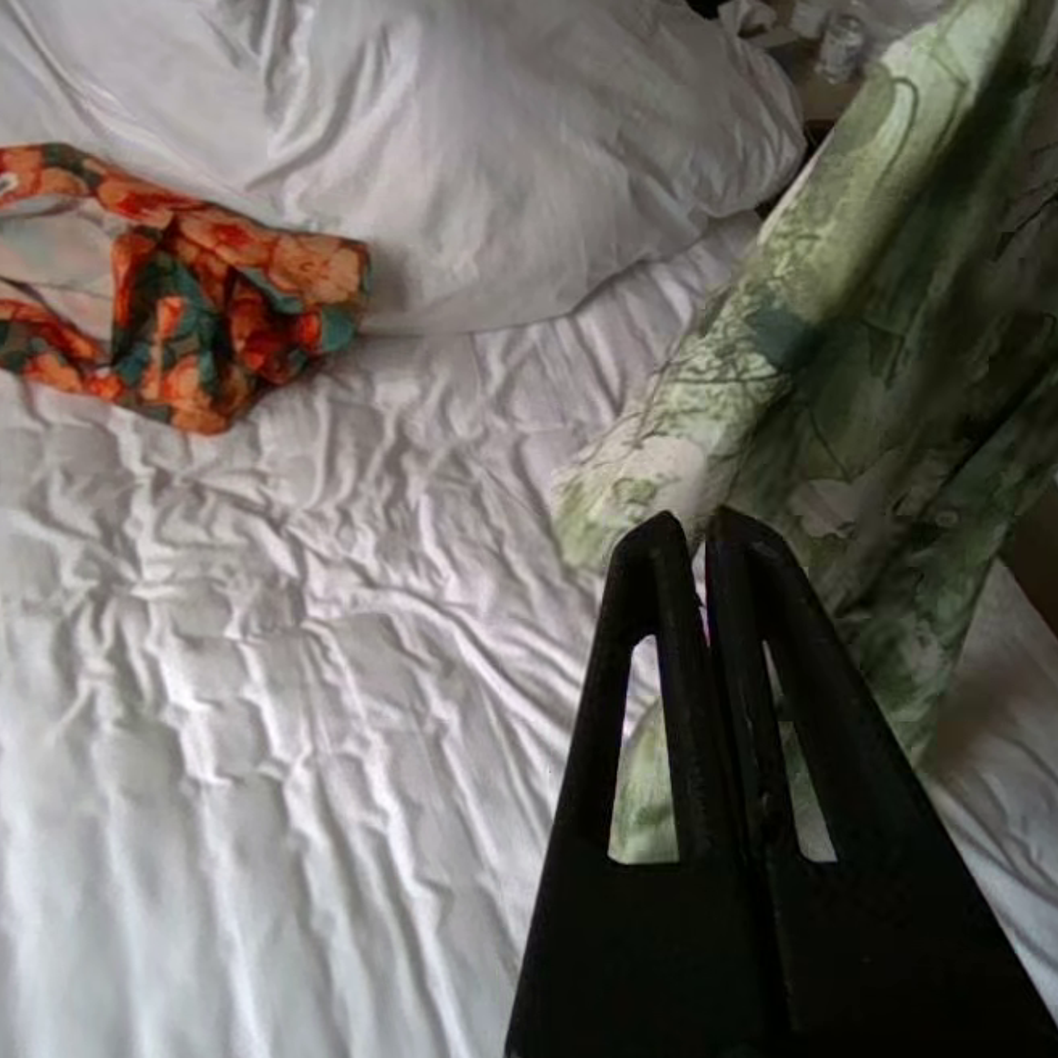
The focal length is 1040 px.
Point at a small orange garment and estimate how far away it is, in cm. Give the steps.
Position in the image: (128, 281)
Edges: (86, 394), (156, 185)
Size in the image = sqrt((156 - 86)^2 + (394 - 185)^2) = 220 px
Real size: about 21.1 cm
Distance from the camera = focal length * real size / size in the image = 1040 * 21.1 / 220 = 99.7 cm
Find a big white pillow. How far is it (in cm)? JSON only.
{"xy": [474, 147], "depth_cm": 104.2}
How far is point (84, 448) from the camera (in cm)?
94.0
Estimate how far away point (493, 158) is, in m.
1.053
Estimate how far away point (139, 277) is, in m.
0.929
